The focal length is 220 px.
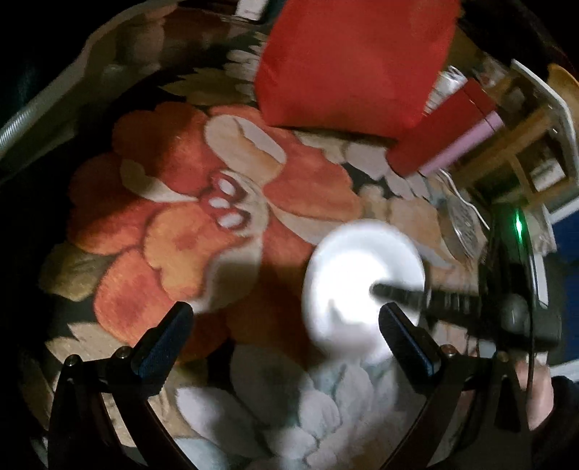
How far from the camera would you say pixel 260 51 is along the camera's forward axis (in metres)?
0.353

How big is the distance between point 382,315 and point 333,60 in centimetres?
23.7

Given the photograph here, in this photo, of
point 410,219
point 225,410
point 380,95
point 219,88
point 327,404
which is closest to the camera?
point 225,410

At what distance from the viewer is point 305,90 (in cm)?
21.5

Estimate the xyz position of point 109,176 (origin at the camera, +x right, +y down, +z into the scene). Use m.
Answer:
(-0.186, -0.068, 0.170)

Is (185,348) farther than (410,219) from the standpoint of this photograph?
No

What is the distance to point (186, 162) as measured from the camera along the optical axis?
0.210 metres

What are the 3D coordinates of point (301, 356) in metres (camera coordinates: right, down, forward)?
(0.013, 0.108, 0.188)

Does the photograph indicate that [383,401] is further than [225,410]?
Yes

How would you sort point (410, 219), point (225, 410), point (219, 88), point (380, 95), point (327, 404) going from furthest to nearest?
point (410, 219)
point (219, 88)
point (380, 95)
point (327, 404)
point (225, 410)

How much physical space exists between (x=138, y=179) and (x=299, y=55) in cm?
20.6

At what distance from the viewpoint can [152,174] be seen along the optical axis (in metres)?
0.191

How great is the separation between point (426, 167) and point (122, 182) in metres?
0.490

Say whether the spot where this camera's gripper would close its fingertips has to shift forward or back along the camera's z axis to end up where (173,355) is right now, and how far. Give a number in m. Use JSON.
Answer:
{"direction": "back", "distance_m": 0.050}

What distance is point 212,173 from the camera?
0.217 metres

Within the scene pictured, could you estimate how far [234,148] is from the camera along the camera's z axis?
238 millimetres

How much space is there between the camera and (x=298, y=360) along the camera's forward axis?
18.6 cm

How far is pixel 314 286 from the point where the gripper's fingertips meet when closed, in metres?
0.071

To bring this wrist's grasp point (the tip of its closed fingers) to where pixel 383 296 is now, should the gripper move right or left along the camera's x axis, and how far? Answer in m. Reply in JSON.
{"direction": "right", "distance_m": 0.094}

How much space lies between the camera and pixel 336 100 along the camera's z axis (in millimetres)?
230

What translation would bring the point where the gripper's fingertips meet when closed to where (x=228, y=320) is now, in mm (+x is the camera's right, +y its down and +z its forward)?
(-50, 33, 46)

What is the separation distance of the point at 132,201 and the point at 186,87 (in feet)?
0.653

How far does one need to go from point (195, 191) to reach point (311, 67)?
0.584 feet

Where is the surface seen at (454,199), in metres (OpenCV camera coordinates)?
(0.335, -0.084, 0.351)

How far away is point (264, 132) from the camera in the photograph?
26.3 centimetres

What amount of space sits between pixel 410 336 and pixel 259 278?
0.474 ft

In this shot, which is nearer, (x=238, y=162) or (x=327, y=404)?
(x=327, y=404)
